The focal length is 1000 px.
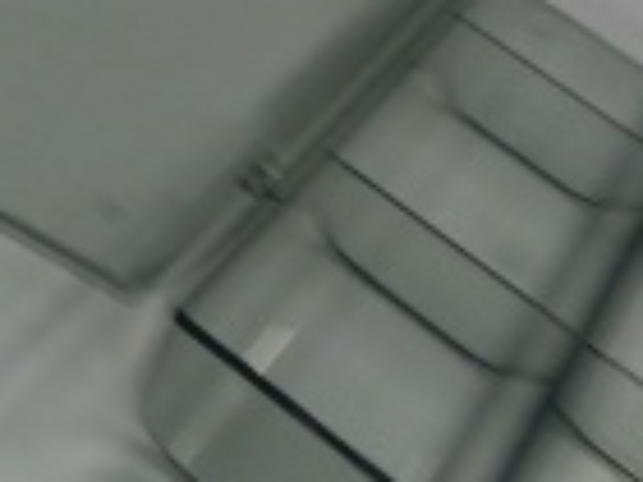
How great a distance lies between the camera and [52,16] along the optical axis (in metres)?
0.229

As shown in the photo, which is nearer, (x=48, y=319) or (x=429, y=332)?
(x=48, y=319)

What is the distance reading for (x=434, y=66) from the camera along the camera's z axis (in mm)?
258

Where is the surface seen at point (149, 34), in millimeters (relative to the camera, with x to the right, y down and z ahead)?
(-42, -50, 236)

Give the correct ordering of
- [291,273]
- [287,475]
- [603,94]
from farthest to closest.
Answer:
1. [603,94]
2. [291,273]
3. [287,475]

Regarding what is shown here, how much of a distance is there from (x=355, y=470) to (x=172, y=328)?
0.144 ft

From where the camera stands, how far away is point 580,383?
8.77 inches

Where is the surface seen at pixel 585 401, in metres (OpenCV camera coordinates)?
(0.054, 0.033, 0.220)

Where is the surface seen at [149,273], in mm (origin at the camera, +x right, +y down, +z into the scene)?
(-35, 6, 202)

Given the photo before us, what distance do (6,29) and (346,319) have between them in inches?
4.01

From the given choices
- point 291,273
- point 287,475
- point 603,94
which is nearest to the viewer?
point 287,475

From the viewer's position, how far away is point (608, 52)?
286 mm

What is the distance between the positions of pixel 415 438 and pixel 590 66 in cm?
12.8

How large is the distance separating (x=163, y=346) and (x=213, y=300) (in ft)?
0.050

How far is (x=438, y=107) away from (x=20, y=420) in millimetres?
130

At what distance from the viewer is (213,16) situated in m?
0.246

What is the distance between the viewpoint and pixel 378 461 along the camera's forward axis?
197 millimetres

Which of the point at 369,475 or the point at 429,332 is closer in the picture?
the point at 369,475

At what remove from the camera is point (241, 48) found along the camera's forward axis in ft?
0.799

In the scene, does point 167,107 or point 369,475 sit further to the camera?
point 167,107

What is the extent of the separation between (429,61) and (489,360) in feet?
0.271

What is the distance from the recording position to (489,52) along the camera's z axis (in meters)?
0.269

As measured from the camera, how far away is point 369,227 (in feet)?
0.740
